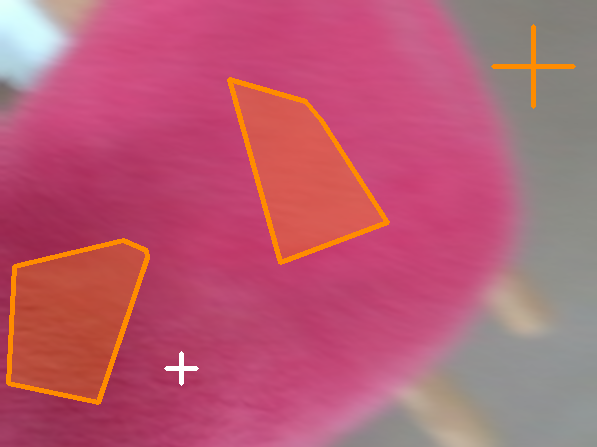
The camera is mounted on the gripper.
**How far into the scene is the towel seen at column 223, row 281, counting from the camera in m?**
0.177m

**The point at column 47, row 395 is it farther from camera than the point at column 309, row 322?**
no

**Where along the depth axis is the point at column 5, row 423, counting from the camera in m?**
0.127m

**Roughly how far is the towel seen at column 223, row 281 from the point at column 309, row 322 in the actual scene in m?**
0.021m

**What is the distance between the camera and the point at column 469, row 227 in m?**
0.242m

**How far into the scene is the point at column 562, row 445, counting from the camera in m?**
0.456m

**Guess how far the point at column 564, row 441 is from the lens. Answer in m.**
0.455m

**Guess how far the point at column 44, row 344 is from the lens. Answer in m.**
0.140m

